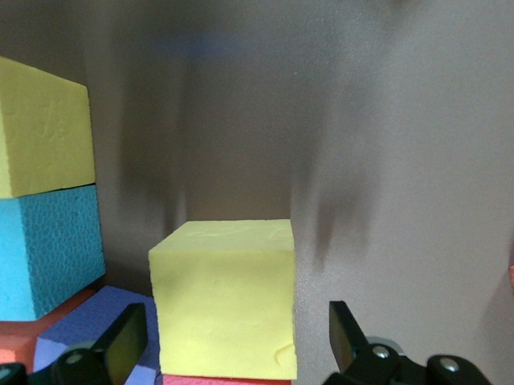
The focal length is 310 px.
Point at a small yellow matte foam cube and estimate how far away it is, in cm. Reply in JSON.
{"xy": [223, 274], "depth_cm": 13.0}
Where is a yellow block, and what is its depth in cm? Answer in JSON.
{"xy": [45, 123], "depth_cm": 15.0}
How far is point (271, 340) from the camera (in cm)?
13.3
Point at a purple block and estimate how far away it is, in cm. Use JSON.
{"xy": [88, 321], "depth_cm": 15.8}
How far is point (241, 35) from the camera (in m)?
0.175
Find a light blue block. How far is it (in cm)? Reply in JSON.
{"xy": [50, 237], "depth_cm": 15.3}
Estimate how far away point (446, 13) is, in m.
0.166
